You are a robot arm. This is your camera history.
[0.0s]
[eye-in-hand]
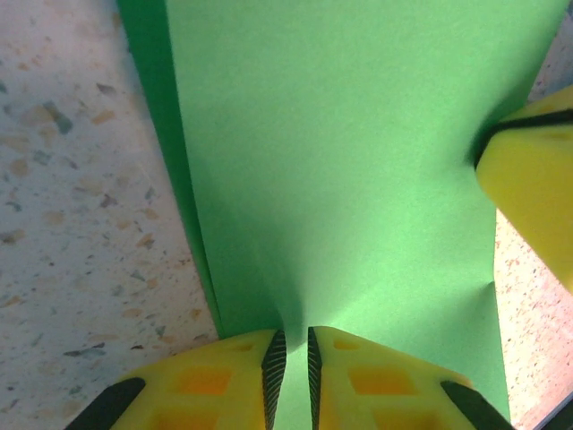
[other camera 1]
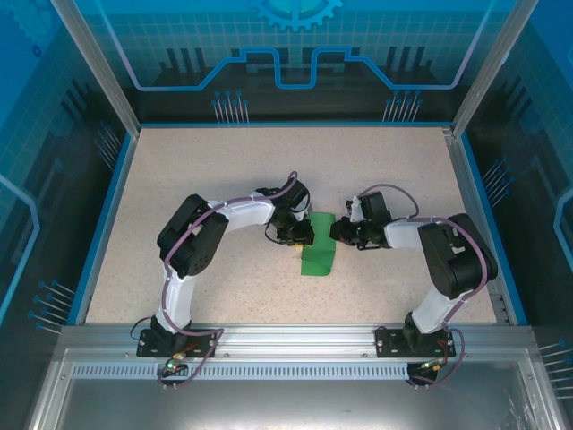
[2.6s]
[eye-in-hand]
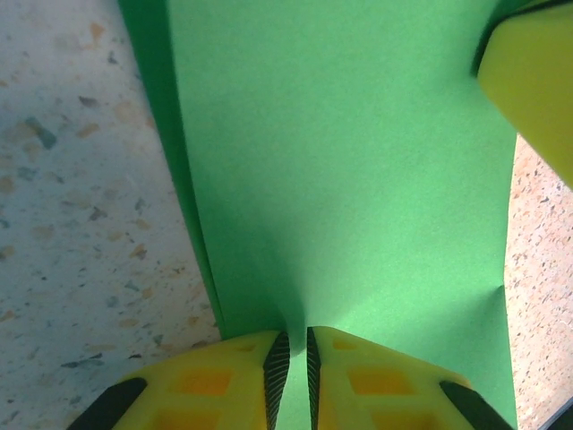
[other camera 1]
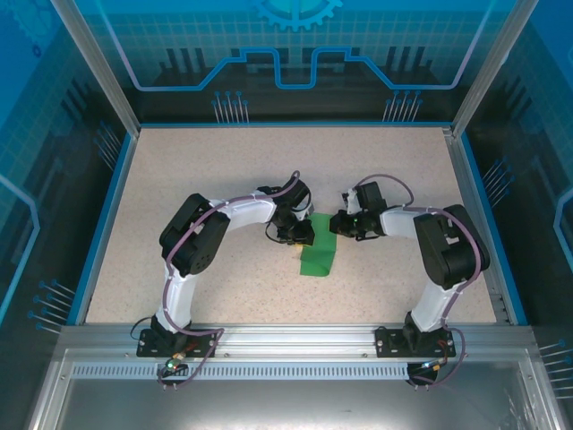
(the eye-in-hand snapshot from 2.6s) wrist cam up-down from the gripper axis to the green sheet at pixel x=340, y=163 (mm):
up by 48
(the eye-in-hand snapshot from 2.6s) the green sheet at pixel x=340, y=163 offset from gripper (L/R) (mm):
right by 11
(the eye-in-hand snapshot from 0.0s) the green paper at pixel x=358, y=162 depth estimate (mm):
80
